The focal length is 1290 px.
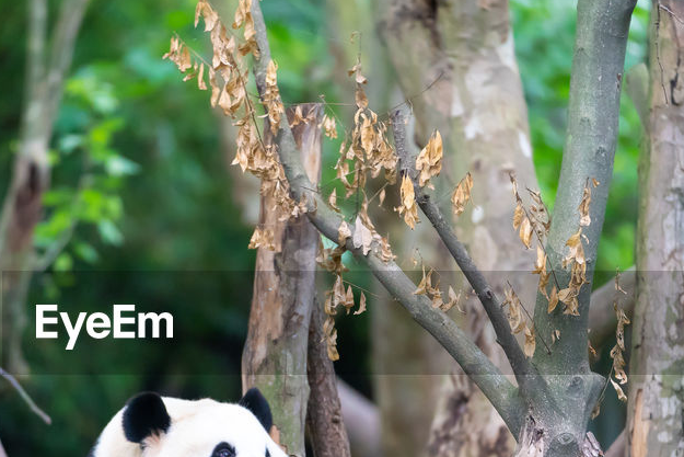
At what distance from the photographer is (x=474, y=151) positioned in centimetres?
542

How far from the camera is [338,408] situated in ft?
12.7

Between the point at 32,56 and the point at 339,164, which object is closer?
the point at 339,164

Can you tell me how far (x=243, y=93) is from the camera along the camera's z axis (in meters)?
3.25

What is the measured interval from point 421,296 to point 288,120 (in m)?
0.73

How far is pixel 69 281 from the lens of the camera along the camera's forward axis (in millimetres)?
8852

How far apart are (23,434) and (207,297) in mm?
2105

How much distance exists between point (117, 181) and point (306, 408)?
547 centimetres

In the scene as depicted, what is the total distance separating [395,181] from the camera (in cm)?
319

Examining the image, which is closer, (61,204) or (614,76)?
(614,76)

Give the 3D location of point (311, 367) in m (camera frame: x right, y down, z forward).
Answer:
(-0.09, 0.42, 3.87)

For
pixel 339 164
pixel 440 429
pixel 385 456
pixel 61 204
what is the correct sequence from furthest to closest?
1. pixel 61 204
2. pixel 385 456
3. pixel 440 429
4. pixel 339 164

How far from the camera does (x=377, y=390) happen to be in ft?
27.7

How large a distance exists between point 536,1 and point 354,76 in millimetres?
6767

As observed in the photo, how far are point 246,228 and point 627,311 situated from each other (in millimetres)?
6193

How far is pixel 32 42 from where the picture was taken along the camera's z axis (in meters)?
8.33

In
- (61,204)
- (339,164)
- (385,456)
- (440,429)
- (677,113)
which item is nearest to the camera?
(339,164)

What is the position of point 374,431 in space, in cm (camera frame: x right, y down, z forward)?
(25, 151, 961)

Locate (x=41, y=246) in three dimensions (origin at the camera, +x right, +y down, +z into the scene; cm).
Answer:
(-229, 13, 972)

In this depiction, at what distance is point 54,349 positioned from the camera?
34.0ft

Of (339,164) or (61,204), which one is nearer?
(339,164)

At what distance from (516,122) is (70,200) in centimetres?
466

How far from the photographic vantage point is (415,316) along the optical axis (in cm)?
337
